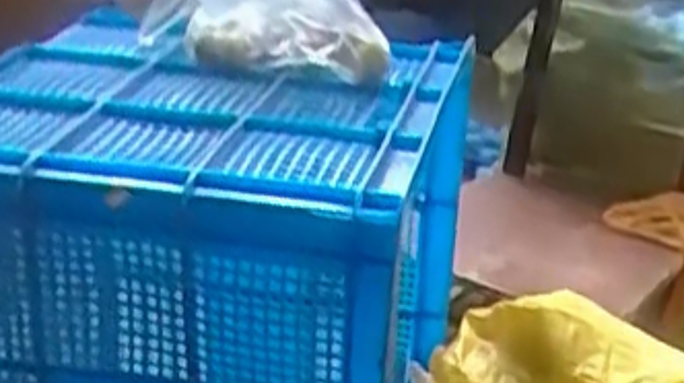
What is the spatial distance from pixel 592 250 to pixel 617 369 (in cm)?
39.2

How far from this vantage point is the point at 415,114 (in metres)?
1.194

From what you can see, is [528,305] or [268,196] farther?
[528,305]

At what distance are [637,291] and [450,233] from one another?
0.262 m

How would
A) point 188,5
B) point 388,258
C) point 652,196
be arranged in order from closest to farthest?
point 388,258 < point 188,5 < point 652,196

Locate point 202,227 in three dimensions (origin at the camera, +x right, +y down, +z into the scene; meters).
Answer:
(-0.119, 0.031, 1.008)

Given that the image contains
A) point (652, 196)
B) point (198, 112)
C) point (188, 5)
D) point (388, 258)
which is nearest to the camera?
point (388, 258)

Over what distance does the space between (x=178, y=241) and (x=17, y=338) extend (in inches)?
7.50

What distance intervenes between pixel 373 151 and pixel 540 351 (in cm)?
31.4

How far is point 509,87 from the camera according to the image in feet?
6.201

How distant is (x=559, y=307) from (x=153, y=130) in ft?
1.622

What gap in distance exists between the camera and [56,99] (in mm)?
1191

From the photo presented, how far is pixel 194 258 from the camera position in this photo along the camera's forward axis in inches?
39.34

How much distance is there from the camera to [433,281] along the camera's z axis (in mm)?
1545

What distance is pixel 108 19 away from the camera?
54.28 inches

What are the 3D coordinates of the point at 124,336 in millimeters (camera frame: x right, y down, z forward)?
(-198, 133, 1073)

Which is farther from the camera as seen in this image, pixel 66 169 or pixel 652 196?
pixel 652 196

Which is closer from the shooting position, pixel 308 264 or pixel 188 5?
pixel 308 264

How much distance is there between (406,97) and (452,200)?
361 millimetres

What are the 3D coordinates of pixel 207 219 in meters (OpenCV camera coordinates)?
(-0.116, 0.024, 1.009)

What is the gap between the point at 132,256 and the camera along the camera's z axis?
101.8 cm

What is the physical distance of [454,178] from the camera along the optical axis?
1.517 metres

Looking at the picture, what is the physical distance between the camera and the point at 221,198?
1.002 meters
